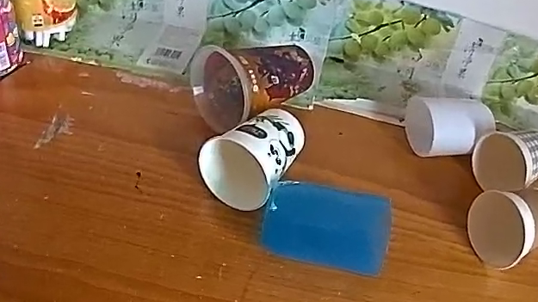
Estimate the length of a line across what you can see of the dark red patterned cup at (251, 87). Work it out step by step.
Actual size ≈ 12.8 cm
Endpoints: (192, 89), (311, 87)
Size in pixels = √((311 - 192)² + (89 - 87)²) = 119 px
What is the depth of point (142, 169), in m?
0.511
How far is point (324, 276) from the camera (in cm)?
44.2
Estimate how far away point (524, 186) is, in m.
0.467
